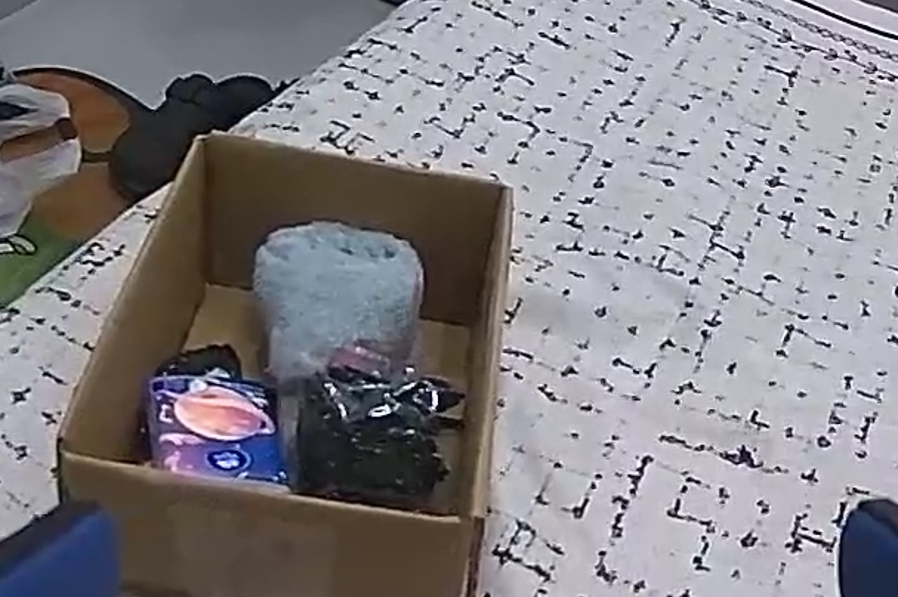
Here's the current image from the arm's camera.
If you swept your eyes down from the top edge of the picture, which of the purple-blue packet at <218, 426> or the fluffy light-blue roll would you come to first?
the fluffy light-blue roll
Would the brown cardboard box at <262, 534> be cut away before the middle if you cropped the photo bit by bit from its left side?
yes
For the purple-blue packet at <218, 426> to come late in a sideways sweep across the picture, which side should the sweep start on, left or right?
right
